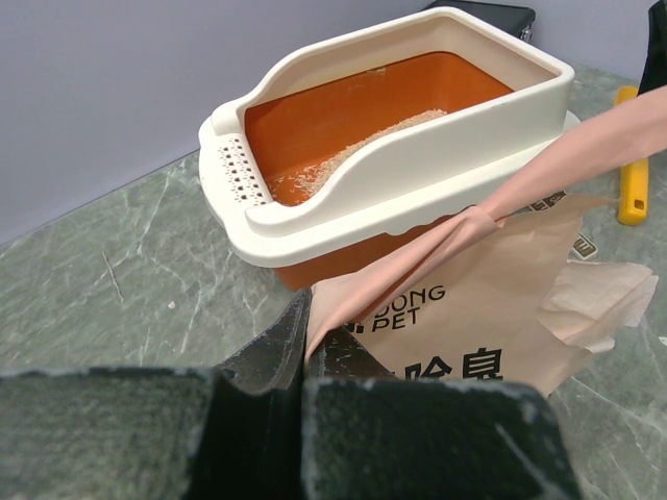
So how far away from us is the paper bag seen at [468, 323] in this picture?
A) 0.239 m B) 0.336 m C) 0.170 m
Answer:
C
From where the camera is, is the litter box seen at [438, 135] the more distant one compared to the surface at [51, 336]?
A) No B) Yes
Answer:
A
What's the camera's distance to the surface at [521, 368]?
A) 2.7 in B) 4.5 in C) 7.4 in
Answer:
C
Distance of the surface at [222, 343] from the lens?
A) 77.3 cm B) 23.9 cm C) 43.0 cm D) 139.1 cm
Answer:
C
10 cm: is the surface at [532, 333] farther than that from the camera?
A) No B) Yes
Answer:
B
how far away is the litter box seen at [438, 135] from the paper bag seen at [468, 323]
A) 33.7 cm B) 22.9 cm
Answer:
B
